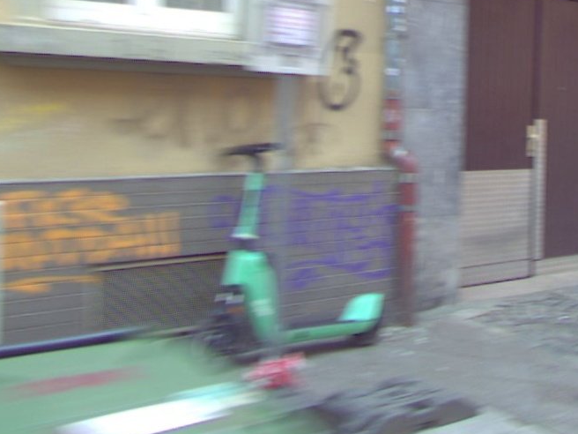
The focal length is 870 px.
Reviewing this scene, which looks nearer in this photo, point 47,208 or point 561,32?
point 47,208

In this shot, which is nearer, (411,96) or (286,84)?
(286,84)

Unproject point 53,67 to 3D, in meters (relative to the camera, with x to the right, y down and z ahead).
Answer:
(-1.16, -0.72, 4.43)

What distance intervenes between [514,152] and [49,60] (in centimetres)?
375

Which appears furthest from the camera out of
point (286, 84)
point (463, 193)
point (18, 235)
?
point (463, 193)

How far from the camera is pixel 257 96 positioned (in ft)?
16.6

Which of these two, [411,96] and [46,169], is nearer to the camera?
[46,169]

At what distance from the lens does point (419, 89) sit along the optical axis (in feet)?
18.7

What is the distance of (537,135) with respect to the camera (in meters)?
6.82

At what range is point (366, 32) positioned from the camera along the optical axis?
5452mm

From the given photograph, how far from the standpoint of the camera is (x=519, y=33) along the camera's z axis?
21.7 ft

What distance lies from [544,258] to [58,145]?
4.15m

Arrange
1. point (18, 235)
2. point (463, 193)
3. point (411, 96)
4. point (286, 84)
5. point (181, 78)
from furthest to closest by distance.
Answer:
point (463, 193) → point (411, 96) → point (286, 84) → point (181, 78) → point (18, 235)

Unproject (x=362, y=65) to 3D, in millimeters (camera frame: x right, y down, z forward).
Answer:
(466, -917, 5454)

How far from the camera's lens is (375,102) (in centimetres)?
554

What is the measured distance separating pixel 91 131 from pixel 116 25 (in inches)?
24.8

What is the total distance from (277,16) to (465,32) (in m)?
1.49

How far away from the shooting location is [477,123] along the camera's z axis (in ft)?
21.2

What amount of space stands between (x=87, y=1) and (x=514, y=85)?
135 inches

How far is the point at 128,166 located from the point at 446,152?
88.0 inches

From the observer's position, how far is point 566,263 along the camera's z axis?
7220 mm

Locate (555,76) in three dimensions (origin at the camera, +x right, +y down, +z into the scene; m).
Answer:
(2.18, -1.10, 6.89)

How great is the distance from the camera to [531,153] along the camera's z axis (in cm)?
683
